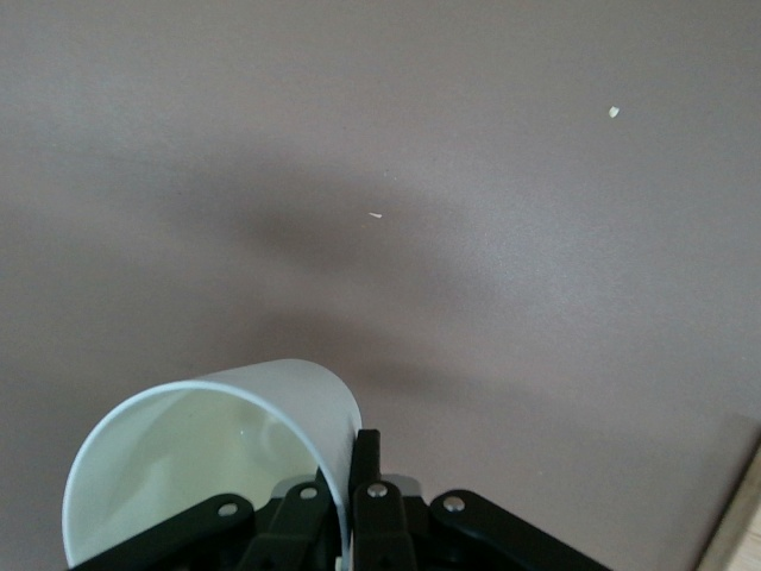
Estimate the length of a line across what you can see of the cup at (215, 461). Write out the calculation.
True size: about 8.3 cm
Edge pixels: (73, 464), (350, 459)
Size in the image = sqrt((350 - 73)^2 + (464 - 459)^2) = 277 px
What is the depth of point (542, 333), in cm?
23.8
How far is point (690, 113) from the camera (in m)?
0.222
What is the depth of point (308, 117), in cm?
23.3
